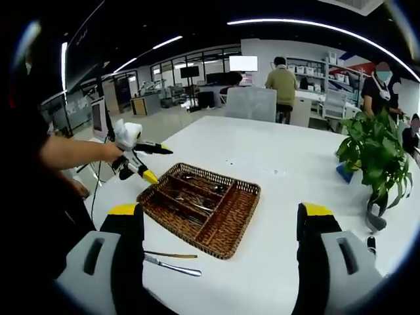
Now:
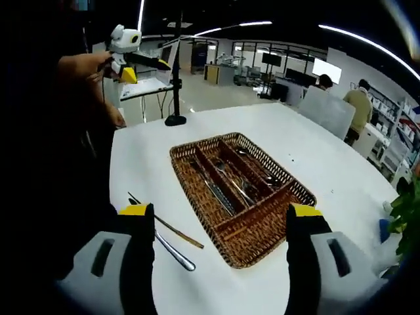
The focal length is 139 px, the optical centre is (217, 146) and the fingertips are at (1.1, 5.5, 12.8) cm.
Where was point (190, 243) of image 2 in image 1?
[186, 258]
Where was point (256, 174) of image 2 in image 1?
[204, 189]
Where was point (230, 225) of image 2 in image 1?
[205, 233]
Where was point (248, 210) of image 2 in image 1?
[210, 217]
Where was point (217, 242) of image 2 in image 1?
[203, 248]
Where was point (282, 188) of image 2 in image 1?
[228, 191]
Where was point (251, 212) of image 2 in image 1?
[214, 218]
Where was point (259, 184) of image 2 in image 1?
[210, 195]
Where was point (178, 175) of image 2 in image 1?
[152, 216]
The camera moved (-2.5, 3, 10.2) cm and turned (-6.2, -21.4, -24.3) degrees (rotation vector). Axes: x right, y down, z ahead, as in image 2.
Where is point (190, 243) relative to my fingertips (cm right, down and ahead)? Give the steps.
In image 1: (186, 258)
Lens distortion: too large to triangulate
Depth by eye ≈ 22.2 cm
Right of the camera ≈ -5.2 cm
Down from the camera ≈ 19.5 cm
From the fingertips = (right, down, depth) − fingertips = (-5.2, 19.5, 22.2) − (1.1, 5.5, 12.8) = (-6.3, 14.0, 9.4) cm
Between the fingers? no
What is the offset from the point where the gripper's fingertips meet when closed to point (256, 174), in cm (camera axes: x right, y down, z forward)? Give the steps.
In image 1: (204, 189)
Lens distortion: too large to triangulate
Depth by eye ≈ 33.6 cm
Right of the camera ≈ 9.9 cm
Down from the camera ≈ 7.1 cm
From the fingertips = (right, down, depth) − fingertips = (9.9, 7.1, 33.6) − (1.1, 5.5, 12.8) = (8.8, 1.6, 20.8) cm
Between the fingers? no
